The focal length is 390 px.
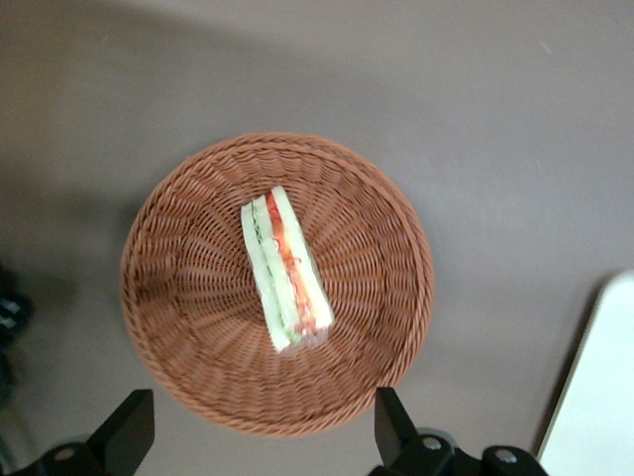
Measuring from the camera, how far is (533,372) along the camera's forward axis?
440mm

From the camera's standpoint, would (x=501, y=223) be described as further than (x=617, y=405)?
No

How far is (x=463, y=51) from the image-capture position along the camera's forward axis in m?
0.391

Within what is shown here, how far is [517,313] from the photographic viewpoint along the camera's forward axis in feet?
1.411

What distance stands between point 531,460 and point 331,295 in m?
0.307

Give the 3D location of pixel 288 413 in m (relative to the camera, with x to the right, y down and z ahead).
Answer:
(-0.032, 0.173, 0.390)

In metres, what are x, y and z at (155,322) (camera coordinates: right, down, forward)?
(-0.163, 0.079, 0.379)

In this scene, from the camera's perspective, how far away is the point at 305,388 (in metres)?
0.405

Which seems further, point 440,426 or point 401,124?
point 440,426

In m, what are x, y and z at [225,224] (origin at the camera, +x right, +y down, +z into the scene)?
(-0.095, -0.019, 0.388)

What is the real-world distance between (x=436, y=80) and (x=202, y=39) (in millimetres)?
240

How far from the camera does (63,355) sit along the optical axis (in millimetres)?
419

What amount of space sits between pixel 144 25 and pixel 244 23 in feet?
0.323

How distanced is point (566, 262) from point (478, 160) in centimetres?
15.2

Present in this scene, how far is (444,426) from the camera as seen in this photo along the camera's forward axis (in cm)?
44.5

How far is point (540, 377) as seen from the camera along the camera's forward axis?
44.1 centimetres

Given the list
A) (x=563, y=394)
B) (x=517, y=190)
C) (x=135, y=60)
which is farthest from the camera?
(x=563, y=394)

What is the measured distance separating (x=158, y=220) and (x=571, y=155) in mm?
429

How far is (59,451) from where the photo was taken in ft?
0.313

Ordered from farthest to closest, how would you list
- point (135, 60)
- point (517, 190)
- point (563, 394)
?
point (563, 394) > point (517, 190) > point (135, 60)

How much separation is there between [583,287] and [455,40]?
0.997ft

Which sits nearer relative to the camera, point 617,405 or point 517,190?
point 517,190

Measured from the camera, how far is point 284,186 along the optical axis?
388 millimetres
